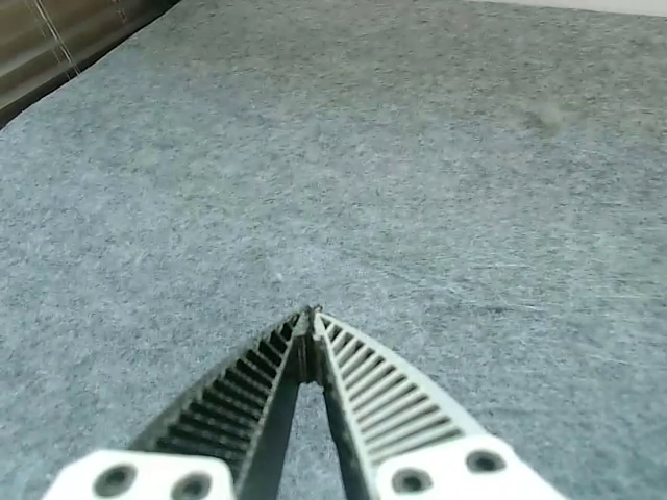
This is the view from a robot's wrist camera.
How far from the camera would you say pixel 368,308 is?
A) 796 millimeters
B) 1468 millimeters
C) 234 millimeters
D) 431 millimeters
C

How far from the camera would you say pixel 168,161 is?
A) 589 millimeters
B) 345 millimeters
C) 202 millimeters
D) 1004 millimeters
B

How far from the camera would you say the wooden strip at 63,53 is?
A) 484 millimeters
B) 4803 millimeters
C) 2234 millimeters
D) 1040 millimeters
A

How far from the camera would you say pixel 547,285 is?
A) 115 millimeters
B) 226 millimeters
B

How far from the camera would you say pixel 380,22 is?
A) 438 millimeters
B) 177 millimeters
C) 278 millimeters
D) 689 millimeters
A

How far from the camera would you say pixel 572,279 is?
A) 226 millimeters
B) 60 millimeters
C) 94 millimeters
D) 146 millimeters
A

From the camera, how far is pixel 50,422?
A) 103 millimeters
B) 218 millimeters
C) 150 millimeters
D) 71 millimeters
B

For the log: distance between the wooden strip at 63,53 and pixel 547,285?
A) 509 millimeters
B) 285 millimeters
A

